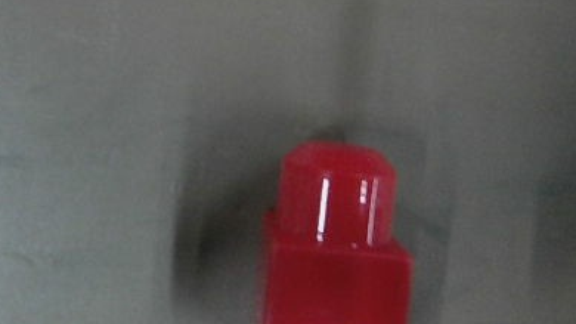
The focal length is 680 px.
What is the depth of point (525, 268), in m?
0.179
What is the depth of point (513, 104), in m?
0.175
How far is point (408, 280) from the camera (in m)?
0.146
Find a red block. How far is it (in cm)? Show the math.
Position in the image: (338, 270)
Endpoints: (266, 276), (409, 283)
Apparent size = sqrt((409 - 266)**2 + (283 - 276)**2) = 143 px
Real size ~ 3.1 cm
Distance = focal length * real size / apparent size = 680 * 3.1 / 143 = 14.7 cm
